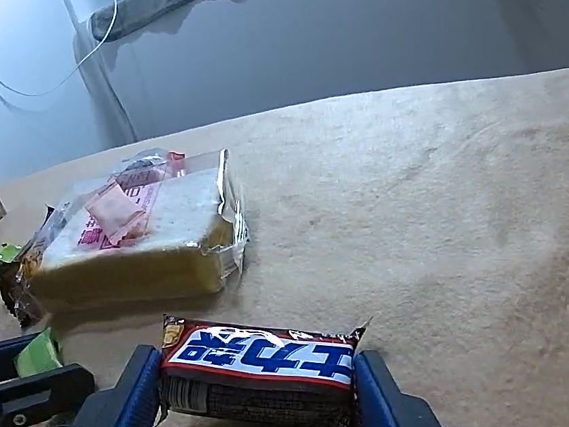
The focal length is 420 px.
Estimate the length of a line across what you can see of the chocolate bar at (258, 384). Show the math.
True size ≈ 2.8 cm
Opposite edges: (254, 422), (265, 328)
Size in the image = √((265 − 254)² + (422 − 328)²) = 95 px
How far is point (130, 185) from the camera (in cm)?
22.0
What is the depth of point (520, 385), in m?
0.105
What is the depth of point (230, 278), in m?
0.196
